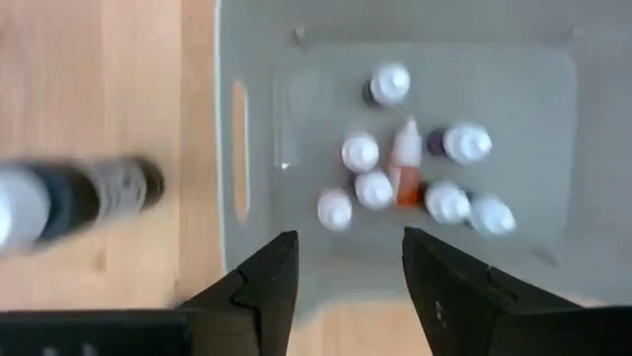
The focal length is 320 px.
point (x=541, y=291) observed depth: 0.06 m
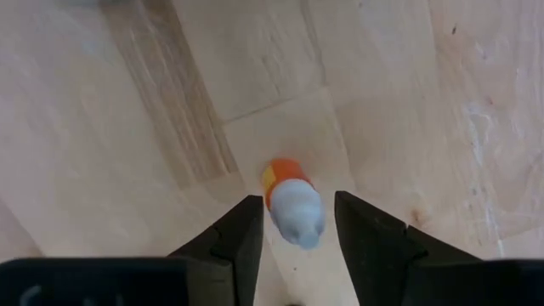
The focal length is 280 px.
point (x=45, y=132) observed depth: 0.10 m
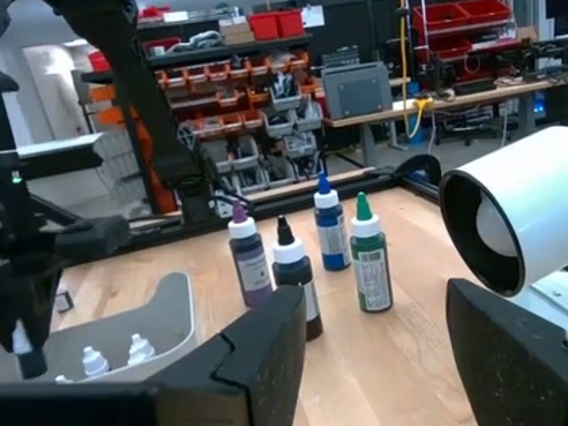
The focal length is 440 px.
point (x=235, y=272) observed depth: 0.58 m
